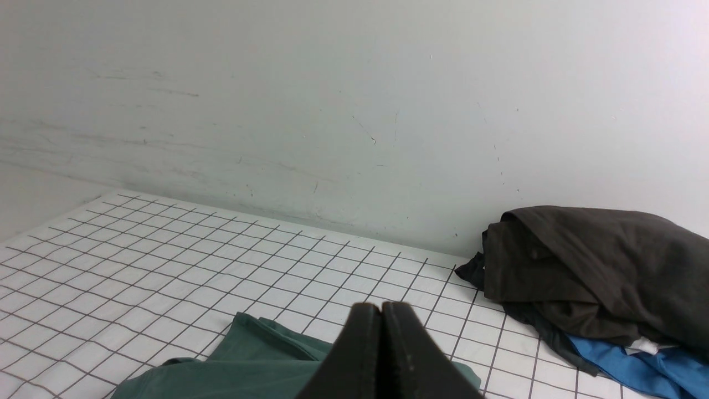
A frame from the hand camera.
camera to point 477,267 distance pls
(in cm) 79.3 cm, roughly.
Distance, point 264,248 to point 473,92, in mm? It comes to 450 mm.
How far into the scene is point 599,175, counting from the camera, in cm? Looks like 73.5 cm.
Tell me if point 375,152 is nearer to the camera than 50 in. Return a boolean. true
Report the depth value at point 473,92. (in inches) About 29.6 in from the camera.
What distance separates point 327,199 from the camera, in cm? Around 94.6 cm.
